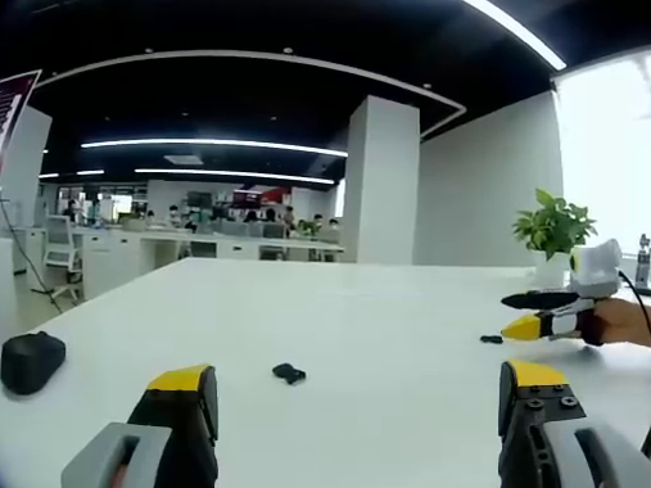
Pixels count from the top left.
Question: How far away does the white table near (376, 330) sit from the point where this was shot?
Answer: 387 mm

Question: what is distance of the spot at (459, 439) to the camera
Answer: 142 mm

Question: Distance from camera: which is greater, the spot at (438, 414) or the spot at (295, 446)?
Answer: the spot at (438, 414)

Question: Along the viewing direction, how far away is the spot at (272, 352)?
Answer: 296 mm

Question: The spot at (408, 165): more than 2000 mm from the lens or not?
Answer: yes

